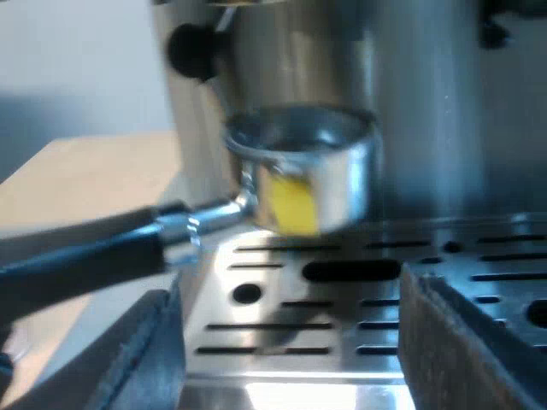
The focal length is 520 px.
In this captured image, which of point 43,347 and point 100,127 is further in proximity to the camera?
point 100,127

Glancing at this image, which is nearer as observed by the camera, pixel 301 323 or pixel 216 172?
pixel 301 323

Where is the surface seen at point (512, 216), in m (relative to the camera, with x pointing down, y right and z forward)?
(0.001, 0.139, 0.316)

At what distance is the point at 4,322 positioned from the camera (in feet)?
0.639

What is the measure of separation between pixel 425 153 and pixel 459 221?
0.051 meters

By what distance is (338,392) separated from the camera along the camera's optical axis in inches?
9.04

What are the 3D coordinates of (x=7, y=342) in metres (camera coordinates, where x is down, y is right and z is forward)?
(0.048, -0.104, 0.199)

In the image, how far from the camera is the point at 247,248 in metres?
0.339

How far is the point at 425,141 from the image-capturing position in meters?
0.299

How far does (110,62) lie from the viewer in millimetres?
863

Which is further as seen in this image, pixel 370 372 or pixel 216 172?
pixel 216 172

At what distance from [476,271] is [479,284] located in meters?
0.012

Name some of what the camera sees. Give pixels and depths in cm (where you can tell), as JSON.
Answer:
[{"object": "espresso machine", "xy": [427, 128]}, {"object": "drip tray", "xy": [342, 329], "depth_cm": 26.1}, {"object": "black knob", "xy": [192, 49], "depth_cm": 28.2}, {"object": "pale table", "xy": [77, 179], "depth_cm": 66.1}, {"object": "metal holder", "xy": [333, 179]}]

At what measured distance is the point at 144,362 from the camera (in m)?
0.092

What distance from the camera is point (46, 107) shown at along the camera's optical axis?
91.5 cm

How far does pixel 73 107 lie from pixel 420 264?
0.784 m

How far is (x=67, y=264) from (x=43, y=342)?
8.85 inches

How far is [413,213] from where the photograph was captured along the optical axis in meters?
0.324
